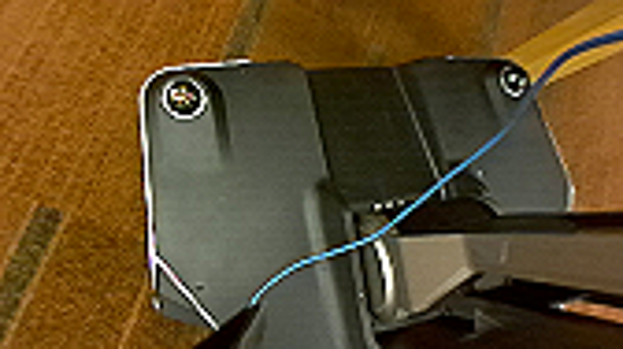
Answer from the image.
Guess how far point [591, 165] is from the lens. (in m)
It's roughly 1.025 m from the lens.

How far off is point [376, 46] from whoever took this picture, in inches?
34.2 in from the camera.

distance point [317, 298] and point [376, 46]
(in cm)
roughly 69.4 cm

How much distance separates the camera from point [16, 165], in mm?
Around 621 mm.

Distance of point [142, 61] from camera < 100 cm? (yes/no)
yes

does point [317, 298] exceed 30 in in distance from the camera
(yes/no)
no

